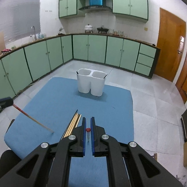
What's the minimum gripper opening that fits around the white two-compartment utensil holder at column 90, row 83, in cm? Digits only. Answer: 14.6
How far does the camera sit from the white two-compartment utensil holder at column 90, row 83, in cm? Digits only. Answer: 47.0
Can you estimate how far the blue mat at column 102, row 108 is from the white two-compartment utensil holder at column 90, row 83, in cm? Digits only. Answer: 14.3
